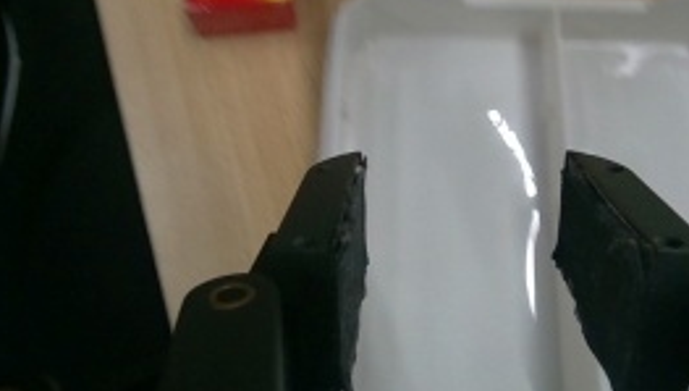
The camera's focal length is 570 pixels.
Find the distance between the spot at (577,66) and the camera.
Options: 22.8 cm | 12.6 cm | 41.0 cm
-> 22.8 cm
Find the distance between the spot at (509,40) and the camera.
Options: 23.3 cm | 53.9 cm | 35.4 cm
-> 23.3 cm
Find the distance between the spot at (48,53) and the camera.
Options: 48.1 cm | 32.2 cm | 21.5 cm
-> 32.2 cm
Find the distance between the spot at (163,87) and the camera.
Options: 24.0 cm | 13.9 cm | 41.3 cm
-> 24.0 cm
Find the distance between the spot at (436,368) and the camera.
Options: 42.6 cm | 20.6 cm
-> 20.6 cm
Find the distance between the spot at (488,368) and the camera.
Options: 20.4 cm | 33.1 cm | 53.7 cm | 12.6 cm
-> 20.4 cm
